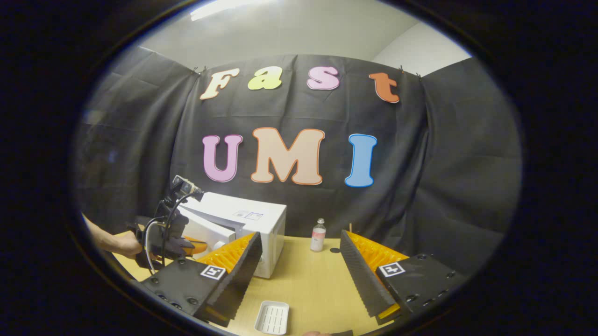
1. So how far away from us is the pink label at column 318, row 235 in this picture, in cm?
I'd estimate 60.5 cm.
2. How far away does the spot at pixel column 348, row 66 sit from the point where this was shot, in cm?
Roughly 69.5 cm from the viewpoint.
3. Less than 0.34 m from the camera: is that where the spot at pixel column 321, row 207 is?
No
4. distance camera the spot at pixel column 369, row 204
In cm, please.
The camera is 72.7 cm from the spot at pixel column 369, row 204.
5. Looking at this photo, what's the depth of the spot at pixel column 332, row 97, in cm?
Maybe 70.8 cm.
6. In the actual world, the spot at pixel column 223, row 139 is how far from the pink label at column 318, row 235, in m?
roughly 0.763 m
